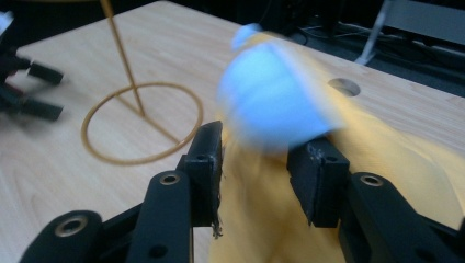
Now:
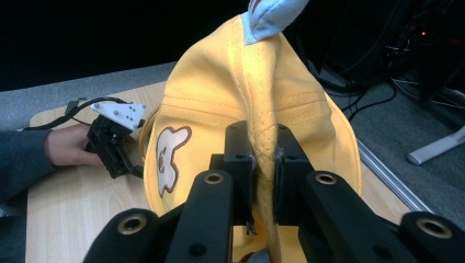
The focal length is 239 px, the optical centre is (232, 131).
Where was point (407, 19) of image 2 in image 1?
out of view
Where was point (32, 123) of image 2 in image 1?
out of view
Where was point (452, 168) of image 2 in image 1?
hidden
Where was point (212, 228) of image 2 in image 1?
on the gripper
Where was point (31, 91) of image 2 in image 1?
out of view
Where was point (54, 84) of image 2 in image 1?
out of view
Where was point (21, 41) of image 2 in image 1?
out of view
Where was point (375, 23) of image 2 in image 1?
out of view
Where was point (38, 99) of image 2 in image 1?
out of view
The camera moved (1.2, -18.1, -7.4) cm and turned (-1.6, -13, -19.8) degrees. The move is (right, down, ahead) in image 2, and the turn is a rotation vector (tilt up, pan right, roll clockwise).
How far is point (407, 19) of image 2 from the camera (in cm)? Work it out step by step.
Match in image 1: out of view, so can't triangulate
Depth by eye ≈ 146.4 cm
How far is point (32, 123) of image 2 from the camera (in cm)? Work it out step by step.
Match in image 1: out of view, so can't triangulate
Depth by eye ≈ 51.2 cm
